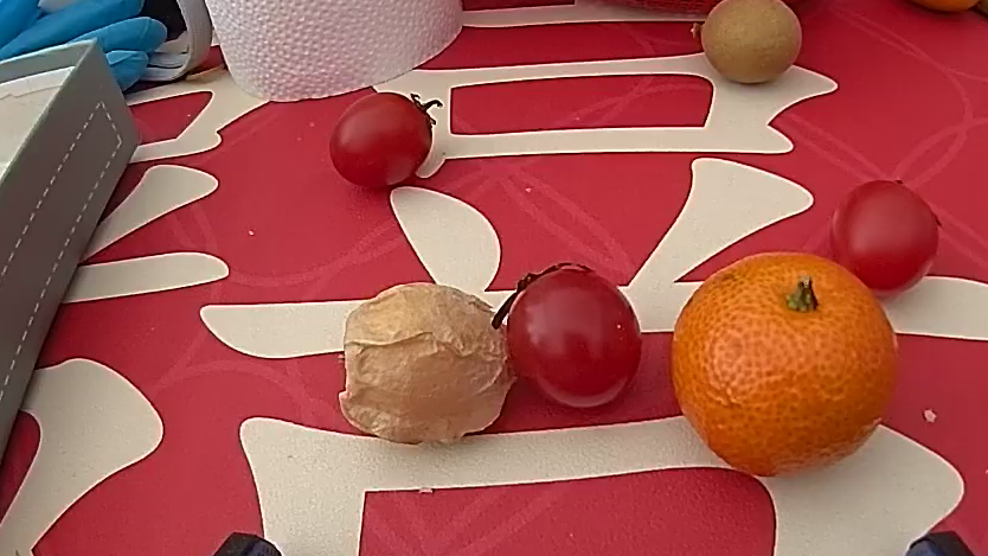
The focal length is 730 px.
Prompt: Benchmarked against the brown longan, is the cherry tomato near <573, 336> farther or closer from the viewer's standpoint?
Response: closer

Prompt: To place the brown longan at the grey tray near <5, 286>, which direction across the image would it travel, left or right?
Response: left

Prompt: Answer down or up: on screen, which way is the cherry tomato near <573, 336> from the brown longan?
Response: down

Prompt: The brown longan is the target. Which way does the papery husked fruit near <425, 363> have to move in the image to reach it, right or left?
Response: right

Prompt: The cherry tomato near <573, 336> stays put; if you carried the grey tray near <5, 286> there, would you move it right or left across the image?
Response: right

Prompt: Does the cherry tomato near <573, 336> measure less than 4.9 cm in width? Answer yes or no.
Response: Yes.

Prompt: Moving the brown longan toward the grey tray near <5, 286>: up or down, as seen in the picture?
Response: down

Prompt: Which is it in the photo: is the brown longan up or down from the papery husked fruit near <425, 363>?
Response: up

